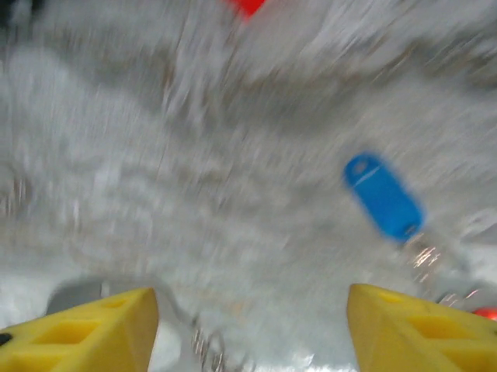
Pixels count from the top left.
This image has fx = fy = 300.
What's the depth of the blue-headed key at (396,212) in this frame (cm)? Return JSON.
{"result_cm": 15.3}
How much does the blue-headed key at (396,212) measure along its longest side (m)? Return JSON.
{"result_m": 0.049}
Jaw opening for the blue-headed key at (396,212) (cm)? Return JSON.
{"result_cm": 2.2}
